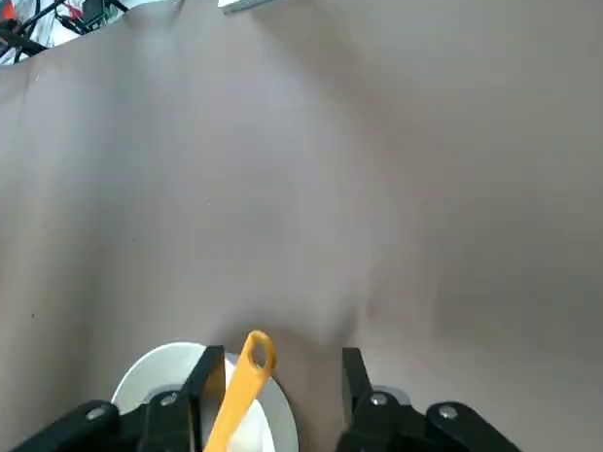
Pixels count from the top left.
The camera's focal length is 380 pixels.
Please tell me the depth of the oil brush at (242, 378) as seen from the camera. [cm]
17.5
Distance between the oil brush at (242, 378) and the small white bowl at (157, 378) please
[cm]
8.4
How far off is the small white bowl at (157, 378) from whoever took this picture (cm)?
22.9
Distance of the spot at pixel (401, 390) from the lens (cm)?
19.3
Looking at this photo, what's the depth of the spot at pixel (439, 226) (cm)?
20.2
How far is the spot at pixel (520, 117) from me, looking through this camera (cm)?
19.4
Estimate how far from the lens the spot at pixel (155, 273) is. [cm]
28.9
